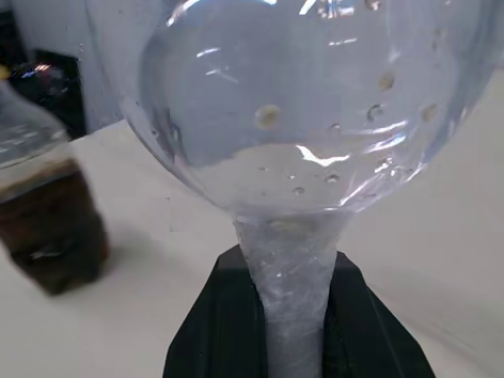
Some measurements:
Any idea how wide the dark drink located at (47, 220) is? That'd be about 63 mm.
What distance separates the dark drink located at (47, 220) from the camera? Roughly 287 mm from the viewpoint.
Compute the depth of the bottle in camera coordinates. The camera is 270 mm from the bottle.
